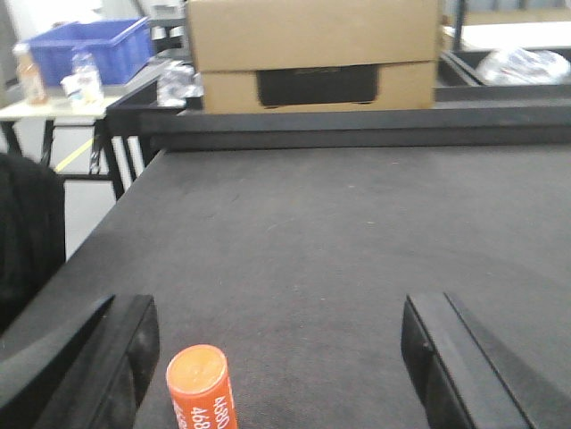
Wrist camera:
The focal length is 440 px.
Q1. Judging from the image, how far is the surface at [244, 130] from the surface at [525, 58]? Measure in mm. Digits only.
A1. 1141

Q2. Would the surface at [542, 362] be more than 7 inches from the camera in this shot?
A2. Yes.

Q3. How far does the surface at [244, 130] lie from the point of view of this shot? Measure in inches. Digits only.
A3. 34.7

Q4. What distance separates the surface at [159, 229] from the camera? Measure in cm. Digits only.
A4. 66.9

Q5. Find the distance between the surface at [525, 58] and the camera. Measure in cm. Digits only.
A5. 149.7

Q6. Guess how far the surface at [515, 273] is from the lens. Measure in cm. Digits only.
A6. 53.4

